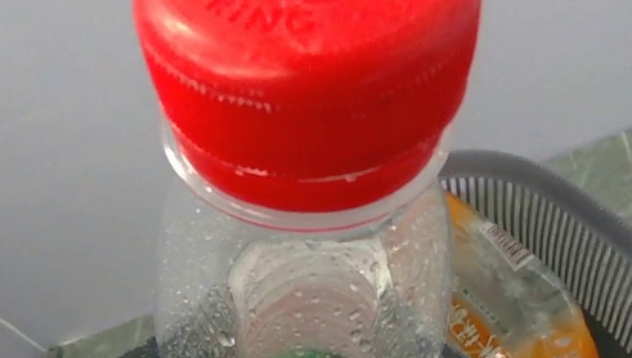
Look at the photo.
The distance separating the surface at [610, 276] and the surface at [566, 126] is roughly 16 in.
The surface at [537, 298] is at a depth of 12 in.
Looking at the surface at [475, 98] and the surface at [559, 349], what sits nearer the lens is the surface at [559, 349].
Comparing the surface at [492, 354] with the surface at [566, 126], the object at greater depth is the surface at [566, 126].
